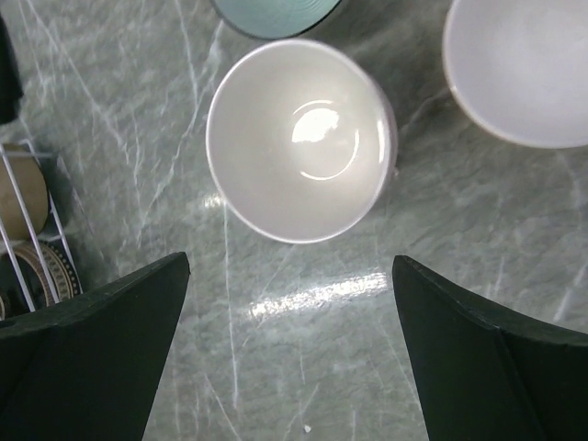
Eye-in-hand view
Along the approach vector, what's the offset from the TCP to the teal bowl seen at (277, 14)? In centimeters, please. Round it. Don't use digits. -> nineteen centimetres
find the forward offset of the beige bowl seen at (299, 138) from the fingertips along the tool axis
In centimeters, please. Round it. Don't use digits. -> thirteen centimetres
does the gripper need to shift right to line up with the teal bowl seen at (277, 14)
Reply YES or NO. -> NO
